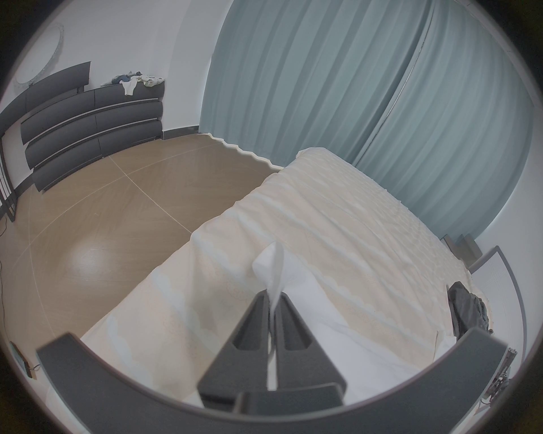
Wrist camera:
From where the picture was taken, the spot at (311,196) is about 35 centimeters away.
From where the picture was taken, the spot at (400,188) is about 96 centimeters away.
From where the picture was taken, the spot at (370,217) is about 39 centimeters away.
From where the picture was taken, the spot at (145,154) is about 89 centimeters away.
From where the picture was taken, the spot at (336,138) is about 102 centimeters away.
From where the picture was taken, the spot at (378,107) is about 74 centimeters away.
